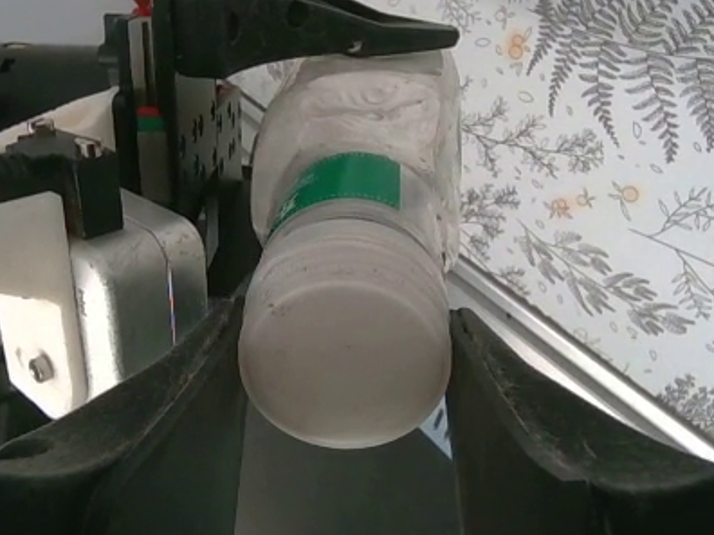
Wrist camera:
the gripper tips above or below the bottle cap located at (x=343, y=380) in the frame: above
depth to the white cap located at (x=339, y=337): 12.7 centimetres
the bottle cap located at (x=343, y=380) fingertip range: 2.1 centimetres
